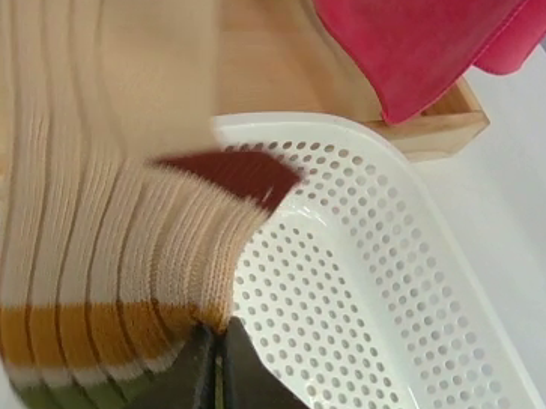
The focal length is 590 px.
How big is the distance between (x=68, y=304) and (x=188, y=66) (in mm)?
70

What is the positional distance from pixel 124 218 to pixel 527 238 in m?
0.535

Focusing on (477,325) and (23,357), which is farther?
(477,325)

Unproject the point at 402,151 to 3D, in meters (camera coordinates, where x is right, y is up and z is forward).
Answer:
(0.114, 0.047, 0.545)

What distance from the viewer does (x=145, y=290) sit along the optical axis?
0.472 ft

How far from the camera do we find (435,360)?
0.426m

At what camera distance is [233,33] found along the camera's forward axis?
0.557 m

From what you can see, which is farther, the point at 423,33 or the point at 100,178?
the point at 423,33

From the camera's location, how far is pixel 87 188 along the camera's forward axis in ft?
0.484

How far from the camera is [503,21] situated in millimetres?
434

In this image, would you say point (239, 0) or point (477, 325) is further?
point (239, 0)

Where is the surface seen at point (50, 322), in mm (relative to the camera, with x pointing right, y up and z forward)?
(-61, -32, 155)

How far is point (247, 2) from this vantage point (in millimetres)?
589

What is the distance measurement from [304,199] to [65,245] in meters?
0.332

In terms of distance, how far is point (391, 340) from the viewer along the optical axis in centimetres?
45.0

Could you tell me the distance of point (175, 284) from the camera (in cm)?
13.8

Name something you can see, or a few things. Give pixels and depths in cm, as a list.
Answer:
- tan striped sock (110, 194): 14.6 cm

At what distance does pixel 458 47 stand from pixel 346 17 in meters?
0.133
